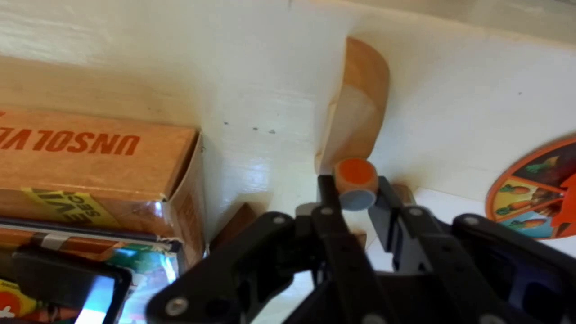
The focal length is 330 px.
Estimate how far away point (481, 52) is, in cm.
14.6
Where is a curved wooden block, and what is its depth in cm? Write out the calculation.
Position in the image: (357, 109)
Edge pixels: (343, 159), (373, 48)
Size in pixels = sqrt((373 - 343)^2 + (159 - 48)^2) = 115 px
Physical size: about 5.2 cm
Distance = focal length * physical size / size in pixels = 330 * 5.2 / 115 = 14.9 cm
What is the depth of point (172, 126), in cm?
17.6
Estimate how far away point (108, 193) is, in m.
0.141
